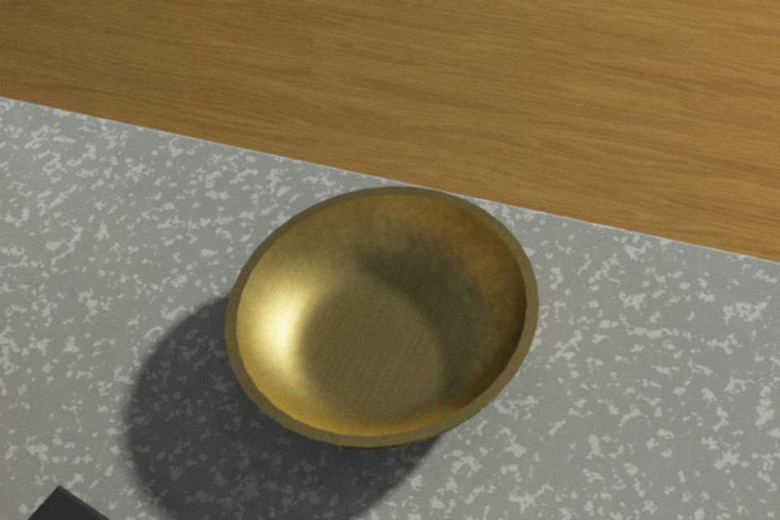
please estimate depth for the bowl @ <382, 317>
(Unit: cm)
38.9 cm

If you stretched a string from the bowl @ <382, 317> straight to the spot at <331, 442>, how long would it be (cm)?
4.9 cm

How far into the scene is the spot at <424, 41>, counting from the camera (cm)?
160.0 cm

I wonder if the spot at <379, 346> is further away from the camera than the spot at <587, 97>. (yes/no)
no

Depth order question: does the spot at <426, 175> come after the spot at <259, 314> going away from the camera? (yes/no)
yes

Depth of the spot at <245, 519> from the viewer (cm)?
36.4 cm

